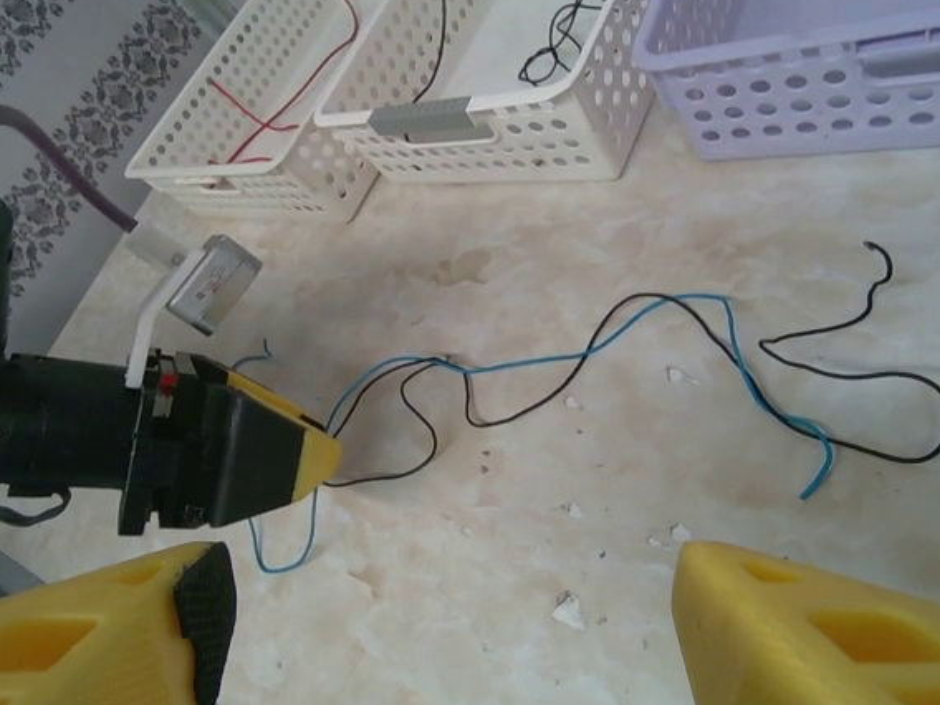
Question: What's the hand-relative offset to the lilac basket at (791, 38)? Reply in plain English.
Answer: 0.138 m right, 0.064 m up and 0.214 m forward in the hand's frame.

